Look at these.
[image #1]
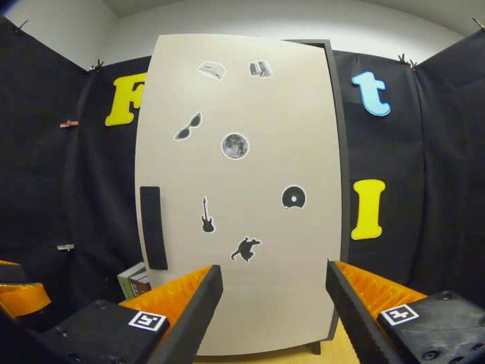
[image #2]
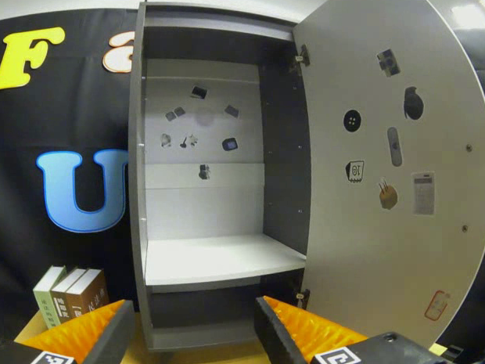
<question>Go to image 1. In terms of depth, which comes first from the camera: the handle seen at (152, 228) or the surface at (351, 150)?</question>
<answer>Closer: the handle seen at (152, 228)</answer>
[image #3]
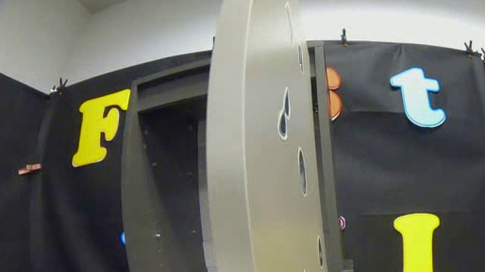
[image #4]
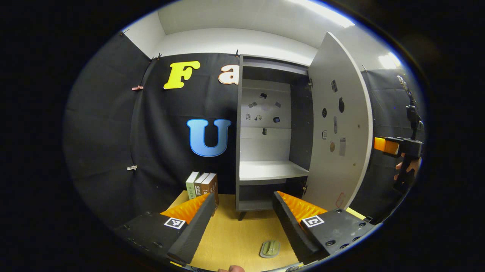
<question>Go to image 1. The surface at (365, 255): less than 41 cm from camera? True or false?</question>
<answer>False</answer>
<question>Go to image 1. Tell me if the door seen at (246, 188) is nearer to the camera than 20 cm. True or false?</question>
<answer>False</answer>
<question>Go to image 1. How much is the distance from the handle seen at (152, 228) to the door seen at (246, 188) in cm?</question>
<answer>That's roughly 16.3 cm.</answer>
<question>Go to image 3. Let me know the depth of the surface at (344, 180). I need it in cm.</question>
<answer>Its depth is about 93.3 cm.</answer>
